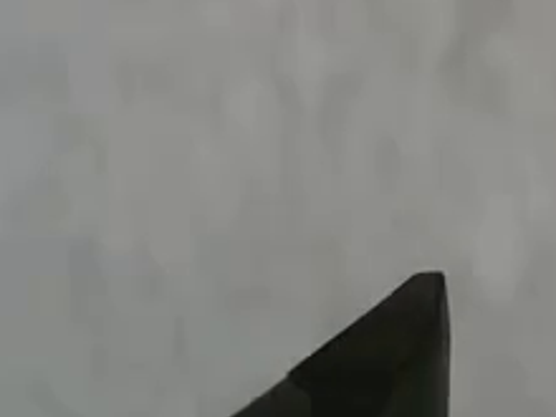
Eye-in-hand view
farther from camera: point [514, 66] than point [332, 314]? True or false?
Answer: true
Depth to point [461, 107], please. (in inches)
Answer: 8.4 inches
Depth to point [236, 276], please. (in inches)
Answer: 7.9 inches
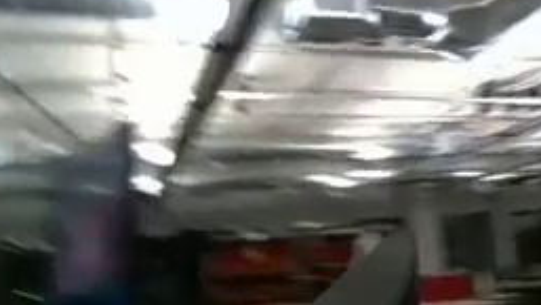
farther from camera: point [396, 152] than point [434, 26]? True or false?
Answer: true
Depth to point [302, 5], please. (in inches)
Answer: 160.2 inches
Depth to point [89, 47], please. (in inches)
Answer: 185.1 inches
